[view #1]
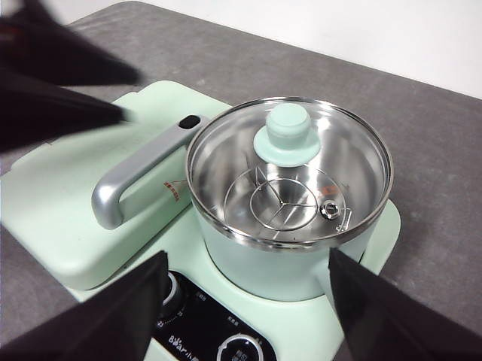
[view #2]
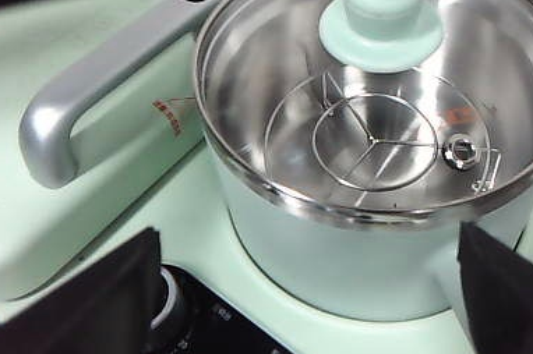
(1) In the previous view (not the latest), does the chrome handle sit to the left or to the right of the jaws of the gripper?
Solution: Left.
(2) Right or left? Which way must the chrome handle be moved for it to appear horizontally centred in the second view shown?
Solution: Right.
